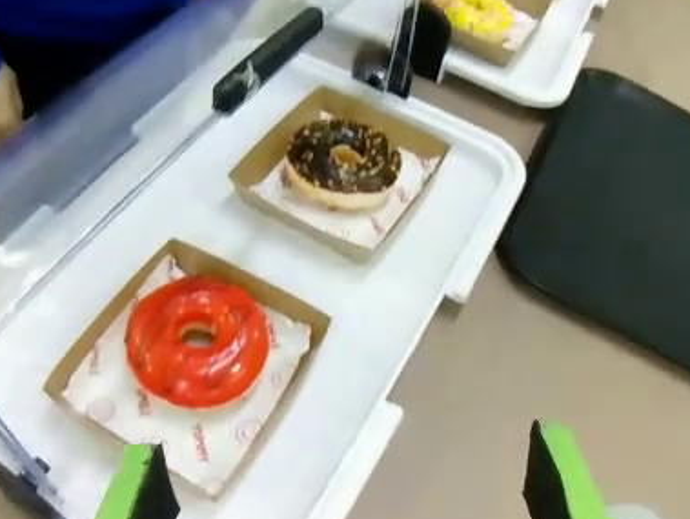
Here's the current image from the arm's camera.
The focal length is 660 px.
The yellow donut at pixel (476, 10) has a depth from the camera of sixty-nine centimetres.
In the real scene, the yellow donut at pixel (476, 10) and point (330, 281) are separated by thirty-nine centimetres, point to point.
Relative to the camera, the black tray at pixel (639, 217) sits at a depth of fifty-eight centimetres.
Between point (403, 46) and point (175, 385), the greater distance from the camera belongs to point (403, 46).
